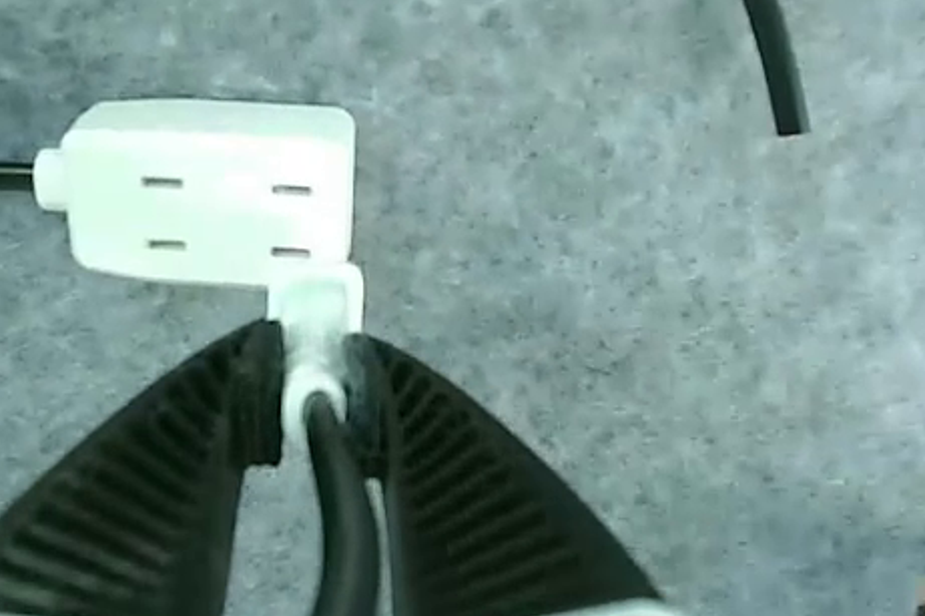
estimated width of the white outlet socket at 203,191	0.031m
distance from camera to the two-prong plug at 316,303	0.143m
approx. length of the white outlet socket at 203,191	0.055m
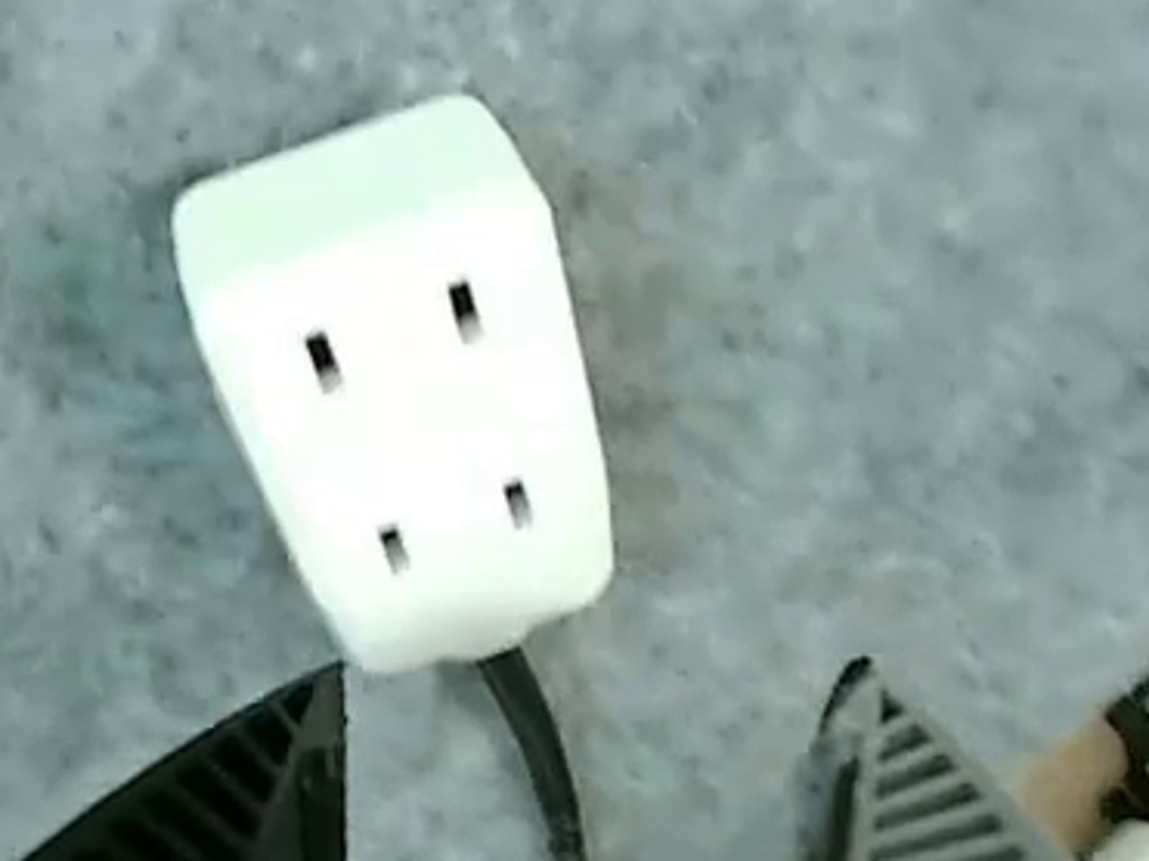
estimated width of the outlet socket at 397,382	0.029m
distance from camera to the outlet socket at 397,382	0.112m
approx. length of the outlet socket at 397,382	0.049m
